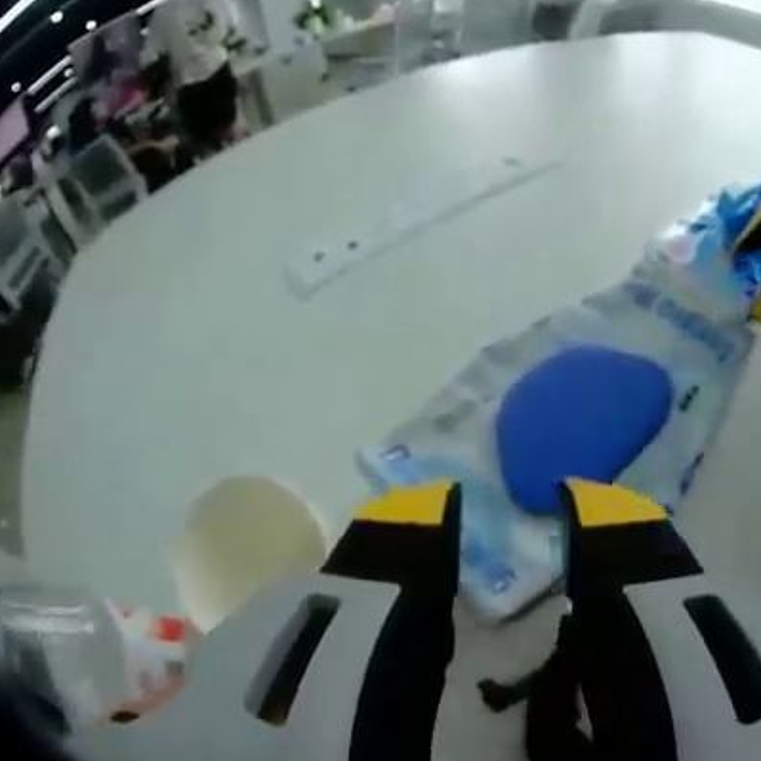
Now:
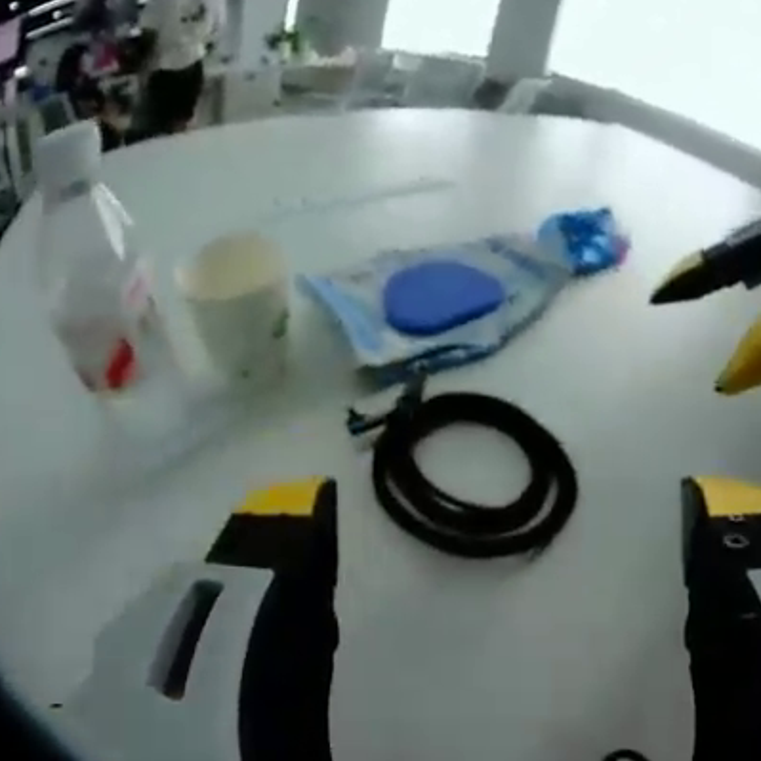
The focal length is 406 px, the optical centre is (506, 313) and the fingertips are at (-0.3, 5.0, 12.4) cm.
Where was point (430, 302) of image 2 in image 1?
[569, 440]
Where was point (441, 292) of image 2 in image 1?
[583, 415]
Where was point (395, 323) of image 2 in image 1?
[523, 499]
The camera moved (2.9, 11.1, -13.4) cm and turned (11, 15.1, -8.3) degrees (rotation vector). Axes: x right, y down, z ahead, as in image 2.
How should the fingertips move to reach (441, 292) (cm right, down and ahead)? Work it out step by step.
Match in image 1: (583, 415)
Lens distortion: small
Corrected for the turn = (583, 415) rotated by (-11, -15.1, 8.3) degrees = (454, 505)
Parallax in y = 505 - 292 = 213 px
Pixels from centre = 505 - 313 = 192 px
Depth = (focal length × move down - pixels from centre × move ahead) / parallax = (406 × 11.1 - 192 × (-13.4)) / 213 = (4506.6 - (-2572.8)) / 213 = 7079.4 / 213 = 33.2 cm
Right of the camera = (x - centre x) × depth / focal length = (441 - 506) × 33.2 / 406 = -5.3 cm
Down from the camera = (y - centre y) × depth / focal length = (292 - 313) × 33.2 / 406 = -1.7 cm
Offset = (right, down, depth) - fingertips = (-5.3, -1.7, 33.2) - (-0.3, 5.0, 12.4) = (-5.0, -6.7, 20.8) cm
Between the fingers? no
